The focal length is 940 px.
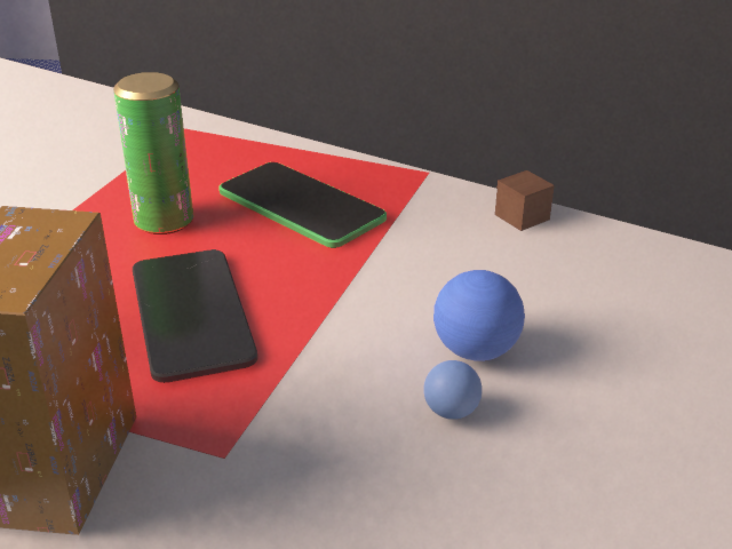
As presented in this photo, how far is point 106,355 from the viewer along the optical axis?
580mm

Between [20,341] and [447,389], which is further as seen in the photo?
[447,389]

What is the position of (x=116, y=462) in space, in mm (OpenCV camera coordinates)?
(-160, 121, 609)

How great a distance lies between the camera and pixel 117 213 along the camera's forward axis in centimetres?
87.5

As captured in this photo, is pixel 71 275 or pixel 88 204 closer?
pixel 71 275

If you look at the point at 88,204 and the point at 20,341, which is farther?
the point at 88,204

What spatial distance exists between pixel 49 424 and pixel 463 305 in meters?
0.29

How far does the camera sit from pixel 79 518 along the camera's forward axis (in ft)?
1.82

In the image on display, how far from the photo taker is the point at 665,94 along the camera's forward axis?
112.1cm

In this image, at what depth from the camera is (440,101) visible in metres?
1.29

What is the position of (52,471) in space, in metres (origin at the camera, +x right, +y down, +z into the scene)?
(-0.174, 0.110, 0.530)

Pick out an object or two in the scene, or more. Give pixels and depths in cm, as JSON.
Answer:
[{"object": "can", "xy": [154, 151], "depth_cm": 79.5}, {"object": "ball", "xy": [452, 389], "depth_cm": 61.7}, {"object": "phone", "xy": [303, 204], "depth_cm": 87.4}, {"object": "box", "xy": [30, 366], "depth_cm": 48.8}]

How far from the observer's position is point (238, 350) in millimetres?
691

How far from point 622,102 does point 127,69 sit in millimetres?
830

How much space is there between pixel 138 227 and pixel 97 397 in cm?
29.9

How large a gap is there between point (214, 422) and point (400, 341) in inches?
6.20

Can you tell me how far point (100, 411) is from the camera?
576 millimetres

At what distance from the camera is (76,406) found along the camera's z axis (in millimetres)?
539
